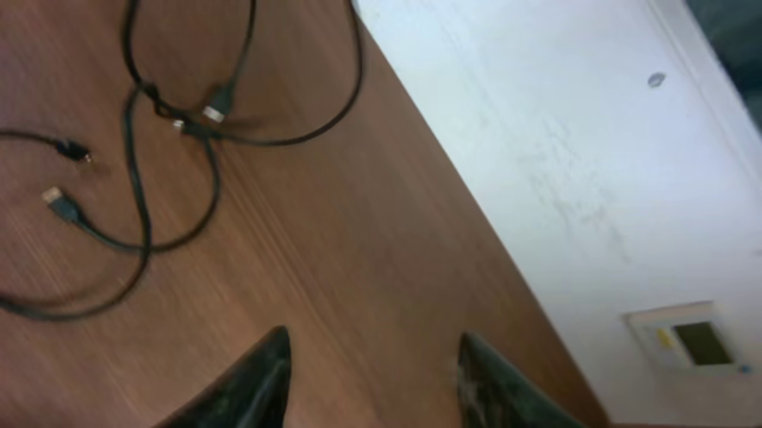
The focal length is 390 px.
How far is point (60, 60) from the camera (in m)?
0.371
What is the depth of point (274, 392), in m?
0.079
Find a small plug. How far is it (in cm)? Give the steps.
Position in the image: (62, 203)
Edge pixels: (47, 190), (78, 221)
Apparent size = sqrt((78 - 47)**2 + (221 - 190)**2) = 44 px
Physical size ~ 3.6 cm
Distance = focal length * physical size / apparent size = 390 * 3.6 / 44 = 31.9 cm
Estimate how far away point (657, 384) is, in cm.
68.9
